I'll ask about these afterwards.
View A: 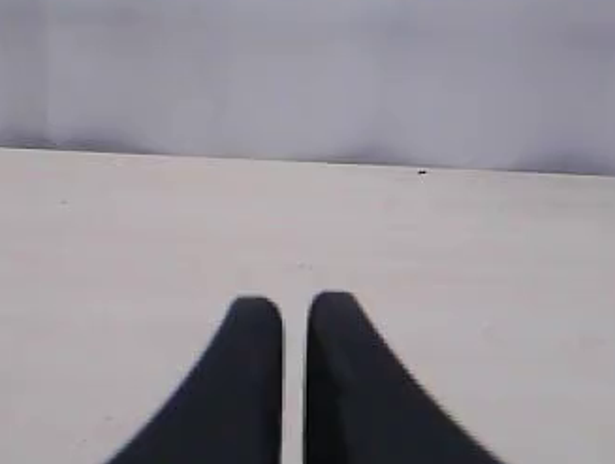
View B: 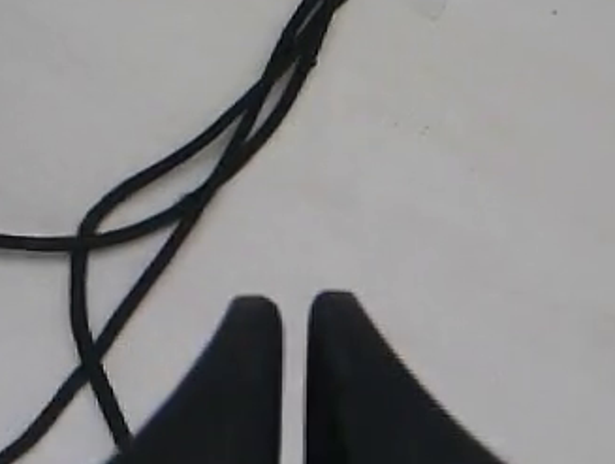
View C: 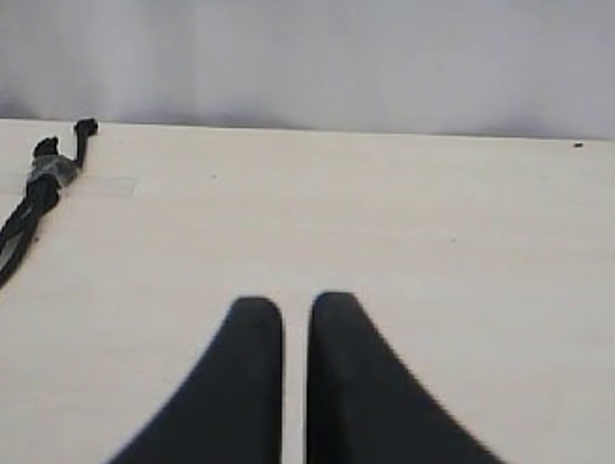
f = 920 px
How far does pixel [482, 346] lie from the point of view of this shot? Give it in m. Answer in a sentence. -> The estimated depth of pixel [482, 346] from the camera is 0.500 meters.
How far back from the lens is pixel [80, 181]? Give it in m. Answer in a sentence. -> The distance from the camera to pixel [80, 181] is 0.663 meters.
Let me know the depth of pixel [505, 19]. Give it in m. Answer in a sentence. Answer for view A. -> Pixel [505, 19] lies at roughly 0.693 meters from the camera.
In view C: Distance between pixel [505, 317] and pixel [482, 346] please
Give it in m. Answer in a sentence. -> distance from pixel [505, 317] to pixel [482, 346] is roughly 0.030 meters
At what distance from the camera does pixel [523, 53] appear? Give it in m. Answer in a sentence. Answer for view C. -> Seen from the camera, pixel [523, 53] lies at a depth of 0.701 meters.
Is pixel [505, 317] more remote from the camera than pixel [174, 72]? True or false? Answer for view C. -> False.
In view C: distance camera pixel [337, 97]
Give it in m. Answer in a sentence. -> The scene depth at pixel [337, 97] is 0.737 meters.
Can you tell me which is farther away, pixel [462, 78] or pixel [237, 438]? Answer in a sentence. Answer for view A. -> Of pixel [462, 78] and pixel [237, 438], the more remote from the camera is pixel [462, 78].
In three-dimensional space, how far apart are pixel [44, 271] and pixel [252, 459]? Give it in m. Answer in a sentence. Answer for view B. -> Taking depth into account, pixel [44, 271] and pixel [252, 459] are 0.349 meters apart.
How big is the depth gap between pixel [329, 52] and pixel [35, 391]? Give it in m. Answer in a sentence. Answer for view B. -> The depth gap between pixel [35, 391] and the farther pixel [329, 52] is 0.083 meters.
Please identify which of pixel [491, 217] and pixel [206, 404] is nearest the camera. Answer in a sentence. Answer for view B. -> Between pixel [491, 217] and pixel [206, 404], the one more in the foreground is pixel [206, 404].
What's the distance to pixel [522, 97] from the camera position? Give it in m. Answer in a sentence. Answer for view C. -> The scene depth at pixel [522, 97] is 0.721 meters.
